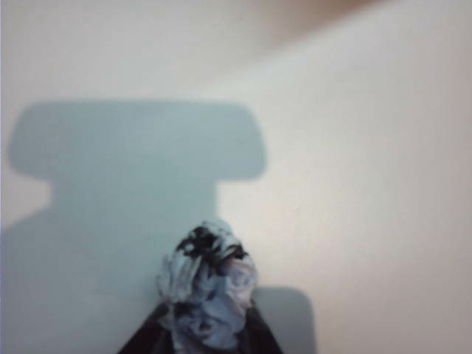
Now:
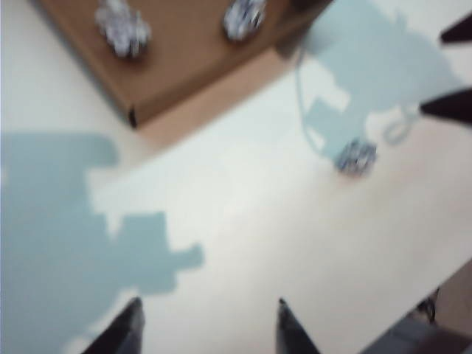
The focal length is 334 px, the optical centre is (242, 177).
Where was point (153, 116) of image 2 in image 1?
out of view
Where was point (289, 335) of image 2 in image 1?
on the gripper
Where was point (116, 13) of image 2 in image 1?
out of view
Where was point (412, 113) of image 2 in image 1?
out of view
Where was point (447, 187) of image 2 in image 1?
out of view
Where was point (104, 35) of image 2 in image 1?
out of view
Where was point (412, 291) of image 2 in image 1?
out of view
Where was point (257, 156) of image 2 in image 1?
out of view
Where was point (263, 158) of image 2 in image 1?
out of view
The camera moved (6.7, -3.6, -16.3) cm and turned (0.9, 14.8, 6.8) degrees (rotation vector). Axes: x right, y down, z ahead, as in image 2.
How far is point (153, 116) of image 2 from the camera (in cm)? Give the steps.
Same point in image 1: out of view, so can't triangulate
Depth ≈ 28.1 cm
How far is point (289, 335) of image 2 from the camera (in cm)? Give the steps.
Same point in image 1: it moves with the camera, so can't triangulate
Depth ≈ 8.1 cm
